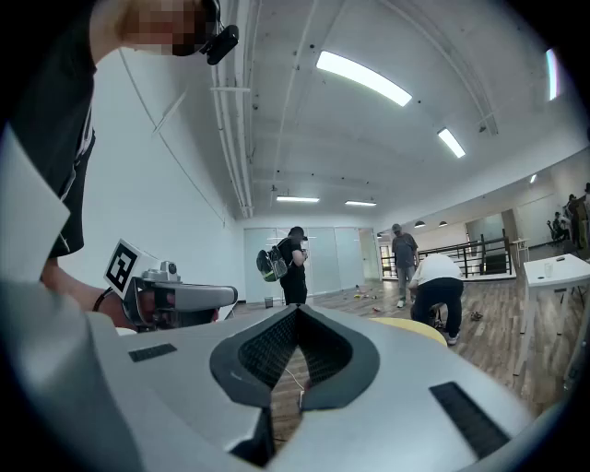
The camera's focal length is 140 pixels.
The range from the camera to the surface at 367,313 is 2.41m.
From the lens, the surface at 324,230 is about 5.02m away.
The 3D distance between the surface at 387,230 and the surface at 367,313 comes to 4.21m.
The range from the camera to the surface at 384,294 is 3.42m.
Between the surface at 272,131 and the surface at 256,153, the one more in the foreground is the surface at 272,131.
